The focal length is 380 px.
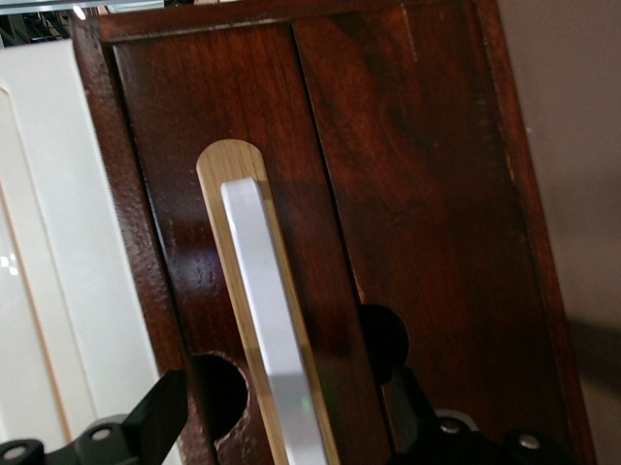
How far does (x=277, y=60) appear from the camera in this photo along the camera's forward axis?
0.169 metres

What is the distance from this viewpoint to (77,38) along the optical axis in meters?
0.154

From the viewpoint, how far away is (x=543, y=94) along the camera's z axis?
183 mm

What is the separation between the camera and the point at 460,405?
187 mm

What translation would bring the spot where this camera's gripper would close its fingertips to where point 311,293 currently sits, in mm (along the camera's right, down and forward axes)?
(11, -27, 8)

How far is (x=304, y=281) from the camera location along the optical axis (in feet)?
0.562

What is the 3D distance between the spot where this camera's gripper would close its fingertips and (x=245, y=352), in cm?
1.8

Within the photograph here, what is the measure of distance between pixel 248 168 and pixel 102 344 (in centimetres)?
9.8

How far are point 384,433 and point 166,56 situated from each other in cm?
19.8

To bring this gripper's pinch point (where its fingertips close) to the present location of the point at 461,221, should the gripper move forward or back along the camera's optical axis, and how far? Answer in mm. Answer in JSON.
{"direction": "forward", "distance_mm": 23}

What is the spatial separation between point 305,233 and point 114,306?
0.088 meters

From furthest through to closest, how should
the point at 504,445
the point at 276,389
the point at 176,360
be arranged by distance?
the point at 176,360 > the point at 276,389 > the point at 504,445

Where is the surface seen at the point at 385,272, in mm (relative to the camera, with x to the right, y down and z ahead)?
(34, 17, 178)

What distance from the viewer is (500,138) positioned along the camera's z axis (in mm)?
189

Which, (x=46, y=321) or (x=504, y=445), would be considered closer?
(x=504, y=445)

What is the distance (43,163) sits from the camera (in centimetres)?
15.3

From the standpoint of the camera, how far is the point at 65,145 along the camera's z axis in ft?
0.507

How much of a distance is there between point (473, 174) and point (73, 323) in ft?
0.641

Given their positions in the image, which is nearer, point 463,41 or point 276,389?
point 276,389

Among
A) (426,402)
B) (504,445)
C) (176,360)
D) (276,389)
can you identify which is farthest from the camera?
(176,360)

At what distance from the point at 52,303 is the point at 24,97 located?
0.279 ft

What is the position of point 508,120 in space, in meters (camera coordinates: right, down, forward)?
(0.099, -0.060, 0.190)

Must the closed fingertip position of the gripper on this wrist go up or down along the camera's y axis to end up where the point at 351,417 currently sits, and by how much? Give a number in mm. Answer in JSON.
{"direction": "down", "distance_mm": 32}

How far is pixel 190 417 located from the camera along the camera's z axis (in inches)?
6.48

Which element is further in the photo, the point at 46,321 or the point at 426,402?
the point at 46,321

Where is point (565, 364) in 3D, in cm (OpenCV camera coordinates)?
(13.4, 6.8, 19.9)

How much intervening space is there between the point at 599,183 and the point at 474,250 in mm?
60
